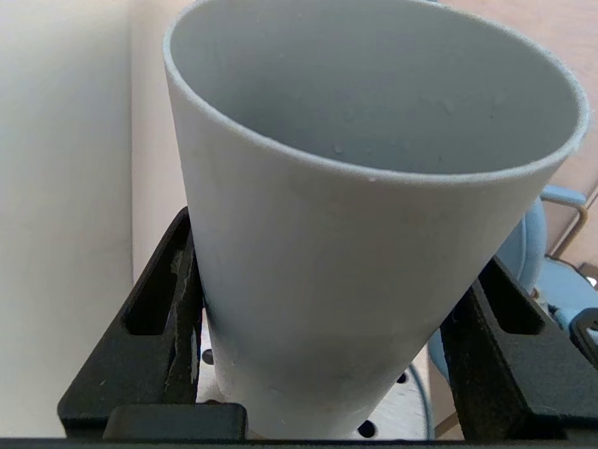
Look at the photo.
* **point (66, 149) depth value:** 107 mm
* **point (97, 135) depth from viewpoint:** 112 mm
* **excess range of point (144, 215) relative to point (9, 292):** 22 mm
* **point (547, 274) depth (from camera):** 999 mm
